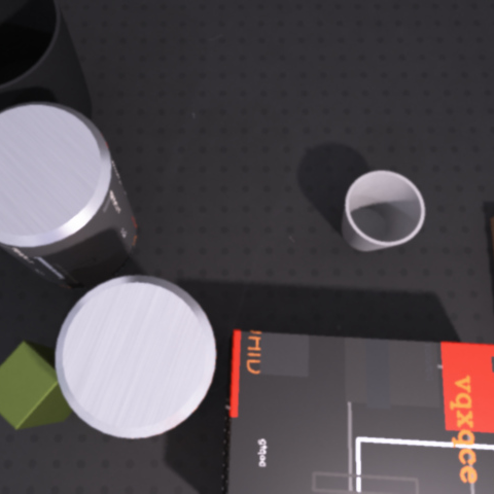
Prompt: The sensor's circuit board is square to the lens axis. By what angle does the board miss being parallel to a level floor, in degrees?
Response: 16°

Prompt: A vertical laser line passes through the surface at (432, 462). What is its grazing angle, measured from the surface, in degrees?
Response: 90°

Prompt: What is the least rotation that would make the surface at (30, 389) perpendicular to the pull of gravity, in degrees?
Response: 0°

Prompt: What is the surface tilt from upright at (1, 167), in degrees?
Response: 90°

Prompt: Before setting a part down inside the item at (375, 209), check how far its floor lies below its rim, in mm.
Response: 40 mm

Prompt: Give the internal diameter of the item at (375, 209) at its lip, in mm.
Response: 42 mm

